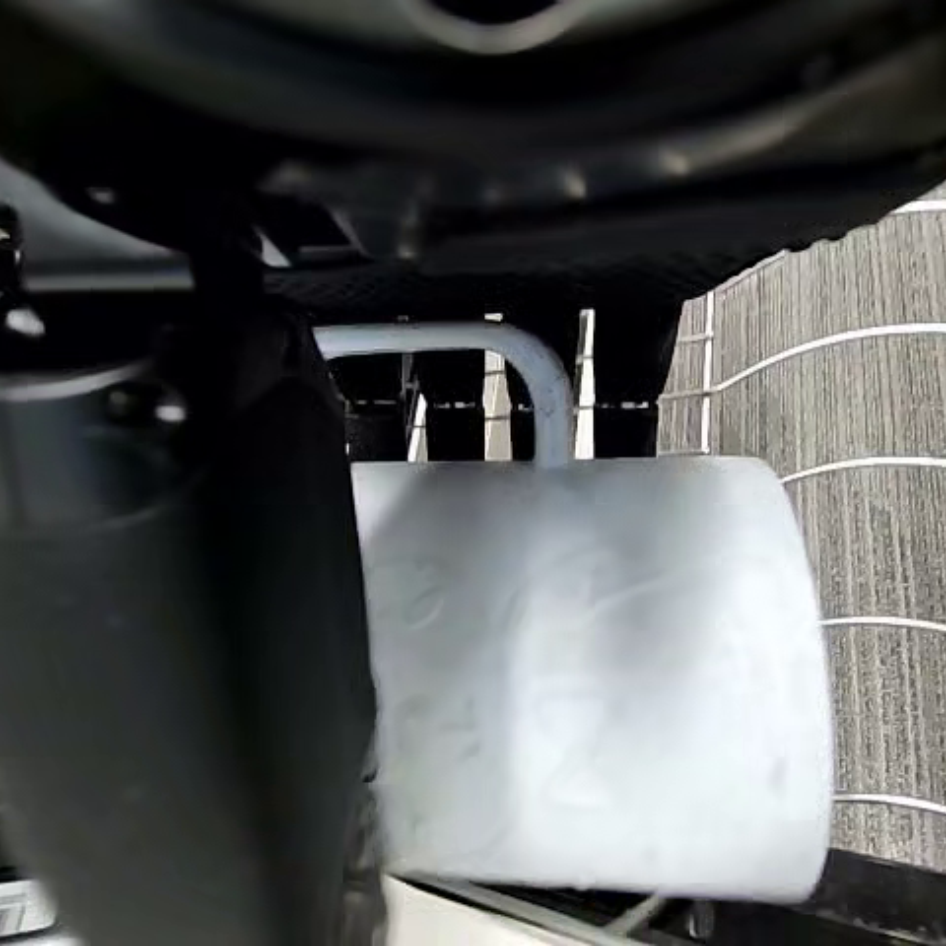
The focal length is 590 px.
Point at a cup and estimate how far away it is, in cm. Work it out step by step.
Position in the image: (598, 661)
Endpoints: (553, 353), (623, 888)
Size in the image = sqrt((623 - 553)^2 + (888 - 353)^2) = 540 px
Real size ≈ 7.7 cm
Depth = focal length * real size / size in the image = 590 * 7.7 / 540 = 8.4 cm
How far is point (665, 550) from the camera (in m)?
0.09
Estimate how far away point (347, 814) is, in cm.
6.7
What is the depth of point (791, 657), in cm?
7.9
